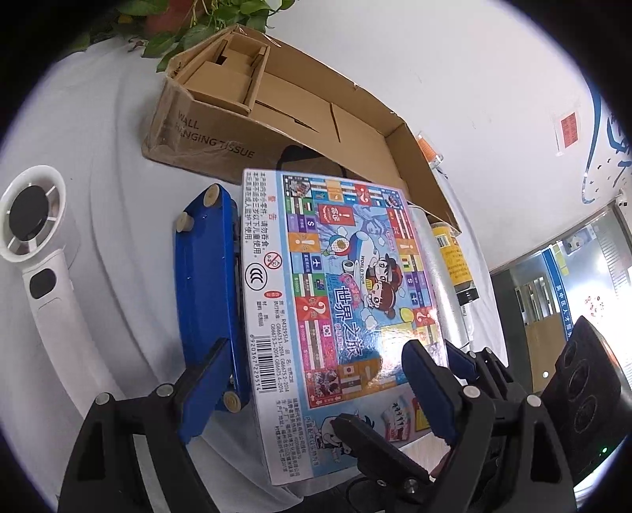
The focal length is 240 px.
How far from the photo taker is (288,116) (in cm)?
30.8

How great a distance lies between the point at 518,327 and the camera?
1520 millimetres

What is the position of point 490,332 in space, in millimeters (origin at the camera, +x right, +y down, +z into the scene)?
(454, 157, 501)

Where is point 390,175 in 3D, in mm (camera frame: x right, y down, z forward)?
(136, -176, 407)

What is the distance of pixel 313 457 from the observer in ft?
0.322

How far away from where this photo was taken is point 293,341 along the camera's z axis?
0.117 metres

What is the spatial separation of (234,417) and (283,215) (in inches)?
5.51

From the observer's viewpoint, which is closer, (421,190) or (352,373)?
(352,373)

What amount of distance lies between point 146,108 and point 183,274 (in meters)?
0.219

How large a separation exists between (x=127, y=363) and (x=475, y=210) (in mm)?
1330

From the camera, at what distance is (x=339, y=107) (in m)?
0.407

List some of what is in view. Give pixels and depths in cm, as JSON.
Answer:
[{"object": "game box", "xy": [344, 300], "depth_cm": 13.3}]

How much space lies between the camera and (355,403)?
116 mm

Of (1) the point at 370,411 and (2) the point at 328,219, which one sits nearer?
(1) the point at 370,411

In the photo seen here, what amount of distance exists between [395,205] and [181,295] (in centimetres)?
16.8

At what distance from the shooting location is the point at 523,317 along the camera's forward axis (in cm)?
149.8

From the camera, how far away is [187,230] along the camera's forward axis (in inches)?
6.09

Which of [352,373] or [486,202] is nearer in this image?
[352,373]
